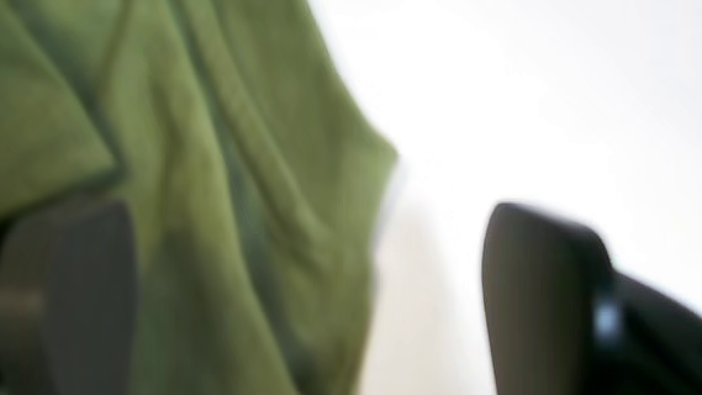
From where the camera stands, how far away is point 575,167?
0.13 metres

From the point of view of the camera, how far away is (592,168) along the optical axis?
133 mm

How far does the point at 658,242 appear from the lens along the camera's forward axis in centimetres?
13.0

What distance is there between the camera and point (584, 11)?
0.449ft

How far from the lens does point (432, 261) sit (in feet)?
0.44

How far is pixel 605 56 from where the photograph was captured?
136 mm

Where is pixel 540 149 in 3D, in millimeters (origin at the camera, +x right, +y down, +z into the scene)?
(36, -8, 134)

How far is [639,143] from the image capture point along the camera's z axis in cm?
13.3

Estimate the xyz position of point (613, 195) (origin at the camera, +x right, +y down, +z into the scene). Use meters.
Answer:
(0.049, 0.000, 0.132)

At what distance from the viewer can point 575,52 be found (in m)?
0.14

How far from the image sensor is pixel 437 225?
0.13 metres
